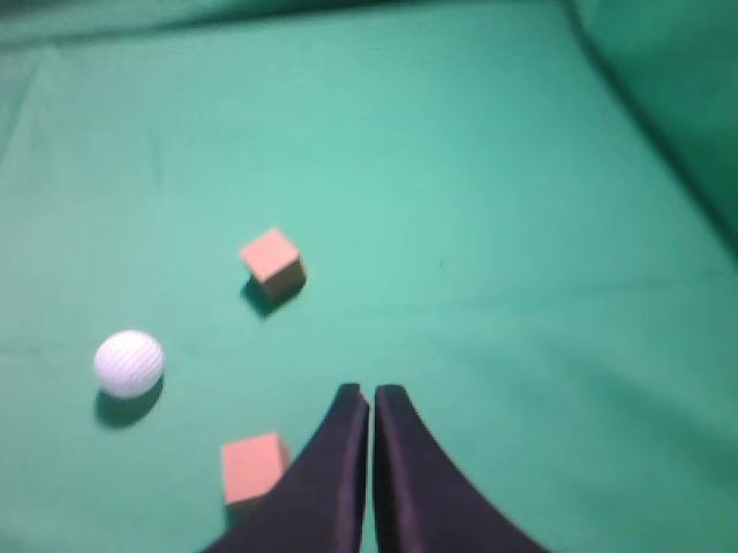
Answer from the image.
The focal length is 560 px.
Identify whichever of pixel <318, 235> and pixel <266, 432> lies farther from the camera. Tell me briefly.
Pixel <318, 235> sits farther back.

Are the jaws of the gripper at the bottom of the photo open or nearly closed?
Nearly closed

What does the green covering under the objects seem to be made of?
Fabric or cloth

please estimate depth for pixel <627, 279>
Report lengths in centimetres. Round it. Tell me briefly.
Roughly 36 cm.

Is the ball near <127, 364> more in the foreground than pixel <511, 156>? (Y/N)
Y

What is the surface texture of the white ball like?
It looks dimpled all over, like a golf ball.

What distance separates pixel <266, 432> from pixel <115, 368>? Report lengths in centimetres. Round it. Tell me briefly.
About 10 cm apart.

